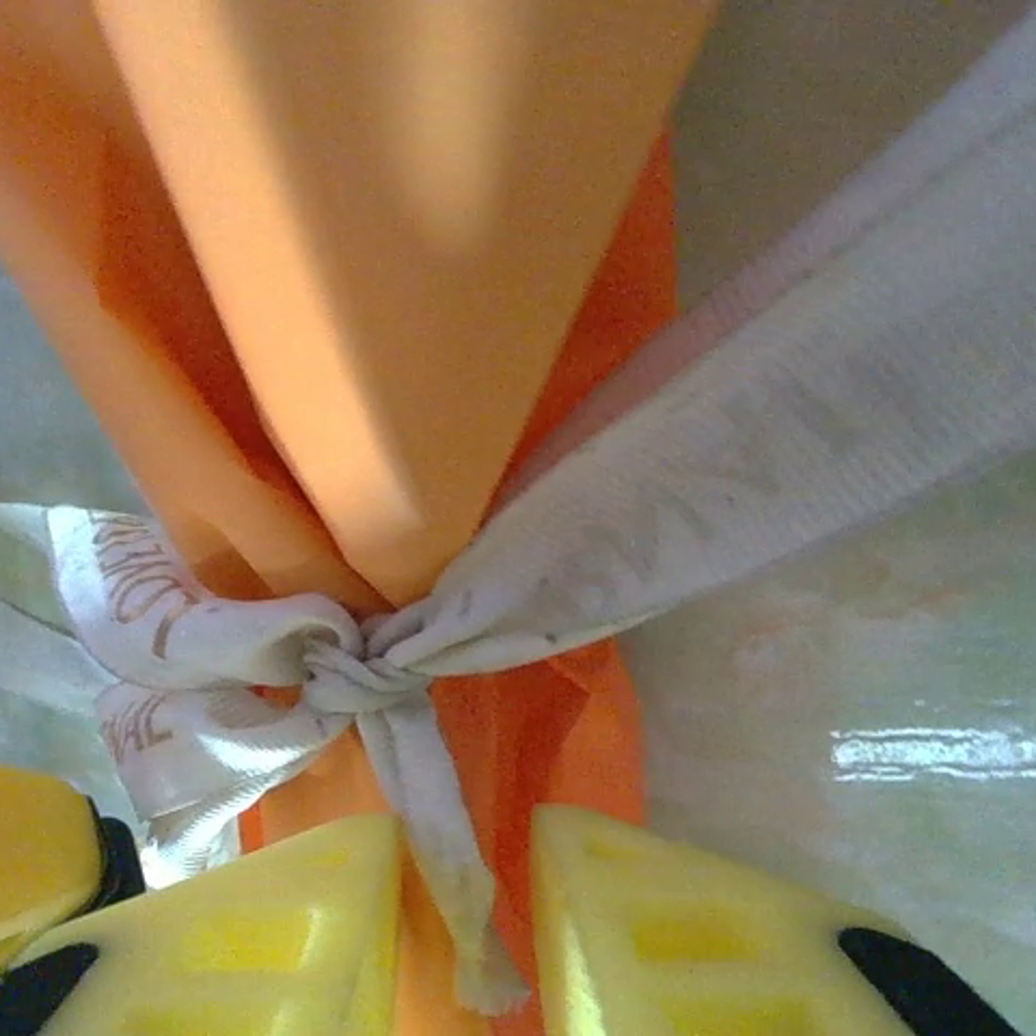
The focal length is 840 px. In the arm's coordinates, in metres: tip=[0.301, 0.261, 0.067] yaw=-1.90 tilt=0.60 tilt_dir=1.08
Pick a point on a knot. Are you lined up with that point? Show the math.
Knot: pixel (346, 674)
Spot straight below the gripper: (466, 848)
Gap right in the image ≈ -0.013 m
Gap up in the image ≈ 0.019 m
Image right, in the arm's axes = (cos(yaw), sin(yaw)) = (cos(-1.90), sin(-1.90)) = (-0.323, -0.946)
Image up, in the arm's axes = (-sin(yaw), cos(yaw)) = (0.946, -0.323)
Move = gap right × image right + gap up × image up = -0.013 × (-0.323, -0.946) + 0.019 × (0.946, -0.323) = (0.022, 0.006) m
Goal = tip + move = (0.301, 0.261) + (0.022, 0.006) = (0.323, 0.267) m
Distance to move = √(0.022² + 0.006²) = 0.023 m
Lined up (within 0.02 m)? 0.023 ≥ 0.02, so no
